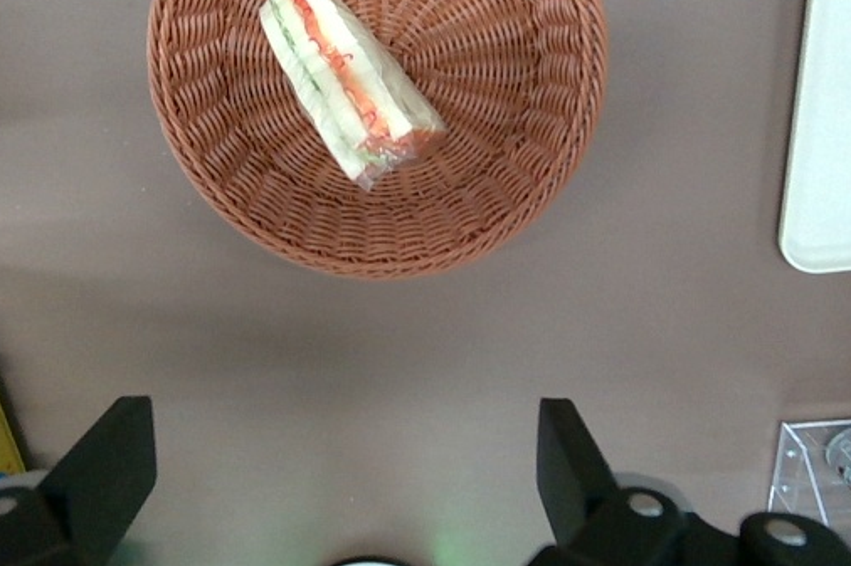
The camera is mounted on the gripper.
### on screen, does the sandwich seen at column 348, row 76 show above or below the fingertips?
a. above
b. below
a.

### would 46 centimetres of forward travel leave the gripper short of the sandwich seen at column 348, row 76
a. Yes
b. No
b.

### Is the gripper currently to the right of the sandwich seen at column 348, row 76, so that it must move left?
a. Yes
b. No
a.

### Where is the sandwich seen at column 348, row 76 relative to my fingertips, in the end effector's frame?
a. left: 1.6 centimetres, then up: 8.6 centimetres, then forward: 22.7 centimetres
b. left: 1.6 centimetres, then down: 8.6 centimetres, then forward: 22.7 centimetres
a.

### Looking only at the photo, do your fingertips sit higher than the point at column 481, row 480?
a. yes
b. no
a.

